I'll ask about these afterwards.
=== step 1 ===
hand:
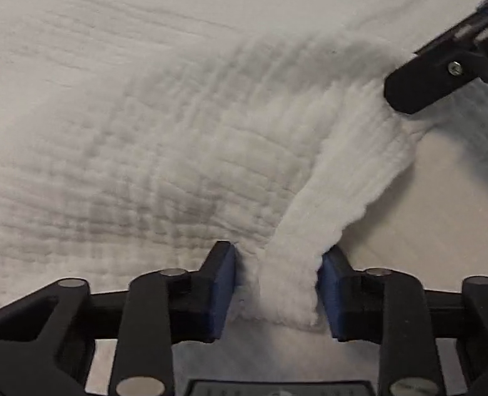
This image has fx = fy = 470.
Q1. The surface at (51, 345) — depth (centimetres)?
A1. I'd estimate 7.2 cm.

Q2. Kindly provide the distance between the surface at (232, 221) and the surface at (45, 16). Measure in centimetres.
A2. Approximately 15.4 cm.

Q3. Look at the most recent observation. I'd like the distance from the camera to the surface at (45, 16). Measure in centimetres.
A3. 21.5 cm, roughly.

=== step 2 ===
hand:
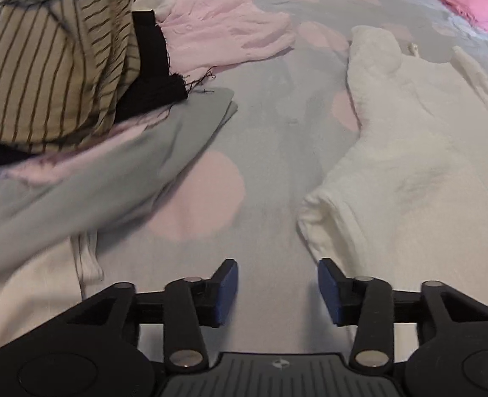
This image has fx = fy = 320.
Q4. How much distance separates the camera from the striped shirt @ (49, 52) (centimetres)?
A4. The depth is 18.5 cm.

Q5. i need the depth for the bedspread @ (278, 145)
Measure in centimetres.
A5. Somewhere near 24.0 cm.

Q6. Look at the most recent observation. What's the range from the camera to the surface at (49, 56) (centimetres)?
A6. That's 18.4 cm.

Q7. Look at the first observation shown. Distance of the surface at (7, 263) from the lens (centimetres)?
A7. It's 14.4 cm away.

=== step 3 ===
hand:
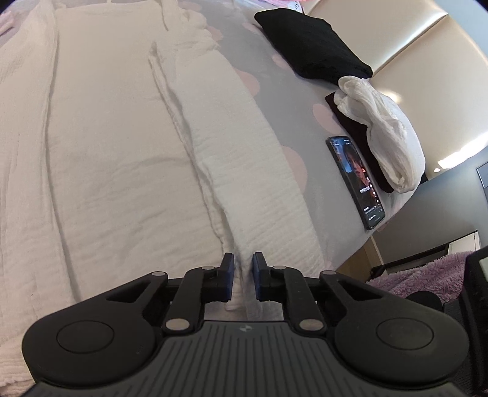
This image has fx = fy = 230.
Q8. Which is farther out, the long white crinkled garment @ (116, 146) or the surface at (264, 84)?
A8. Probably the surface at (264, 84).

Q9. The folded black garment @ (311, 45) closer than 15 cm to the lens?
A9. no

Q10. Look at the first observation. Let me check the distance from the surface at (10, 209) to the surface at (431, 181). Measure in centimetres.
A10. The distance is about 15.6 cm.

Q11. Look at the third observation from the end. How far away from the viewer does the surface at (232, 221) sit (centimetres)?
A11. Its depth is about 15.5 cm.

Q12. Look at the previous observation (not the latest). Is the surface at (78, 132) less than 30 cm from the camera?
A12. yes

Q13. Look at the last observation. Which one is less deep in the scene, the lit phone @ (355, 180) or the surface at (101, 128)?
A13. The surface at (101, 128).

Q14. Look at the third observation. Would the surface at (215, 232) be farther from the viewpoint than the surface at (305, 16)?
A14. no

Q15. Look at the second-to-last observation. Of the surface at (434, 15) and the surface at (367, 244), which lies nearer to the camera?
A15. The surface at (367, 244) sits closer.

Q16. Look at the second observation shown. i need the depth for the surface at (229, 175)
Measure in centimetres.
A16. Approximately 21.8 cm.

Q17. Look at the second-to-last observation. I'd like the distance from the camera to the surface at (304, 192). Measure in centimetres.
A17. Roughly 22.1 cm.

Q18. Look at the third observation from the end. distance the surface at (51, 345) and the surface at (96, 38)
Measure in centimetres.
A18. Around 17.2 cm, point to point.

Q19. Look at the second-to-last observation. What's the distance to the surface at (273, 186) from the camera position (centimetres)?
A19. That's 21.9 cm.

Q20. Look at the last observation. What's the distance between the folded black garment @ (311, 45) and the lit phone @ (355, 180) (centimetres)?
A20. Estimated: 29.1 cm.

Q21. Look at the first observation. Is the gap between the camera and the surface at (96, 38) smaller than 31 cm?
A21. yes

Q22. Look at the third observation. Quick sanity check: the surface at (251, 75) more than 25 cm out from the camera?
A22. yes

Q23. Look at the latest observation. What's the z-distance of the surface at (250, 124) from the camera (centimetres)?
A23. It's 24.2 cm away.

